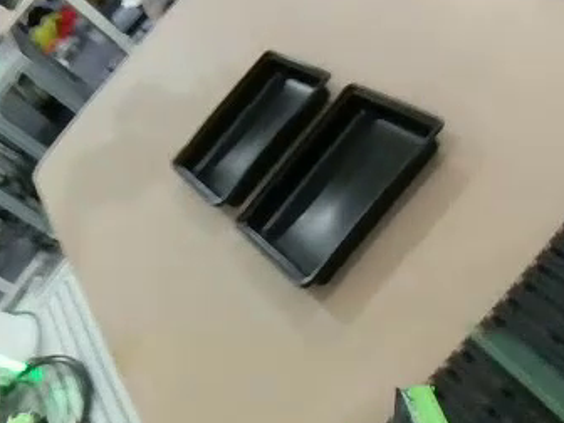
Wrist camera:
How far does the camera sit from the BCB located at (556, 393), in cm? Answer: About 34.7 cm
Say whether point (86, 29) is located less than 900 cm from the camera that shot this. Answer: Yep
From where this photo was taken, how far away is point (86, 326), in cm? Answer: About 98.5 cm
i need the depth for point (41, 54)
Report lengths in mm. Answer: About 2755 mm
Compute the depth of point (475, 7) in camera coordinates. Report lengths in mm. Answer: About 608 mm
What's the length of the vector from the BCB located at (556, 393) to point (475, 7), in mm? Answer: About 424 mm
